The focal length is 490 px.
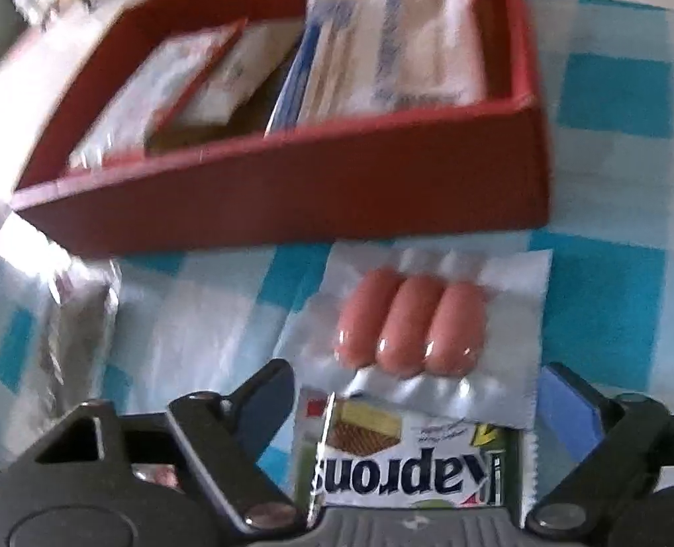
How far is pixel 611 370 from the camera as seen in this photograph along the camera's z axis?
5.94 inches

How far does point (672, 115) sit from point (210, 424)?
0.221 meters

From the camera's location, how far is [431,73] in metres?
0.184

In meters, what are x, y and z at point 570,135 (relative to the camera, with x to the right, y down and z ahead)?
(0.102, -0.062, 0.196)

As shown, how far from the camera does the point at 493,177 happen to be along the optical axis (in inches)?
6.25

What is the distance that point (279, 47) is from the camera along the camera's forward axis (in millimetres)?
288

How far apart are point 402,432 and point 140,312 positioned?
0.162 meters

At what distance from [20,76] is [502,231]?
2.182m

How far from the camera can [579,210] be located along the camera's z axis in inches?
7.08

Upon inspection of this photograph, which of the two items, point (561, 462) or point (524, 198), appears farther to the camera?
point (524, 198)

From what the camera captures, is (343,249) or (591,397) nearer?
(591,397)

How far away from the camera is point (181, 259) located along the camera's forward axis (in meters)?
0.256

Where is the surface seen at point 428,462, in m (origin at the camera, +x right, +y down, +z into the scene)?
(0.028, 0.062, 0.150)

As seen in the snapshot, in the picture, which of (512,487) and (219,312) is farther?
(219,312)

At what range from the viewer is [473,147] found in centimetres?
14.7

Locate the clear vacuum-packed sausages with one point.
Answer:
(411, 325)

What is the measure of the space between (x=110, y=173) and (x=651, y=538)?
0.221 metres

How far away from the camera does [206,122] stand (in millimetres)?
227
